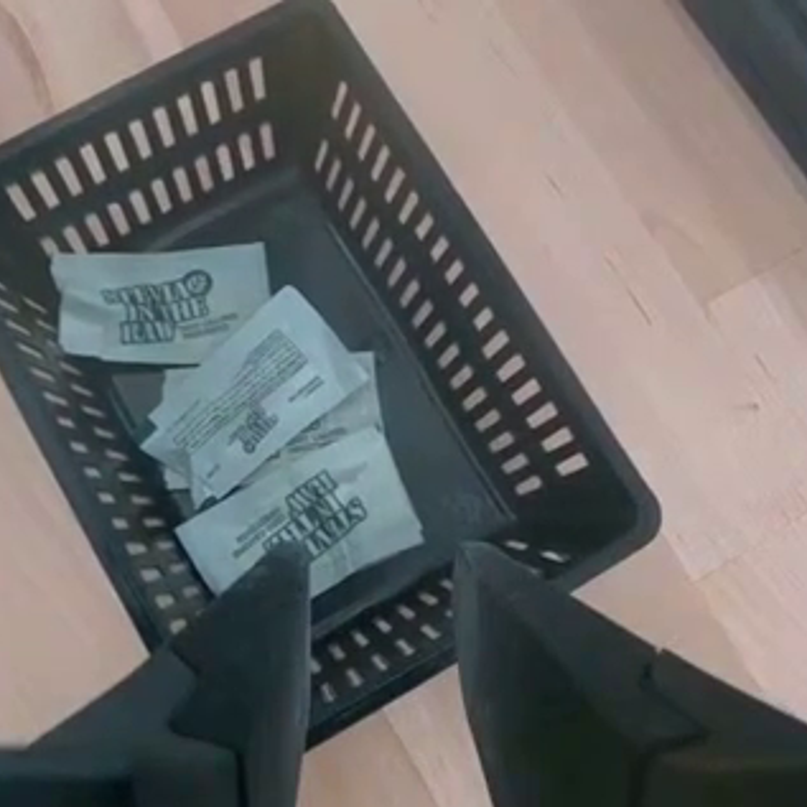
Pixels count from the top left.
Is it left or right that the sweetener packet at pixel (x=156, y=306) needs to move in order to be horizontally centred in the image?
Right

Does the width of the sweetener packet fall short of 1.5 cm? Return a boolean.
False

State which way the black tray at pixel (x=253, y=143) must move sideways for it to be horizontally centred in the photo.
Right

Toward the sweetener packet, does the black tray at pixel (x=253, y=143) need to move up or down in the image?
Down

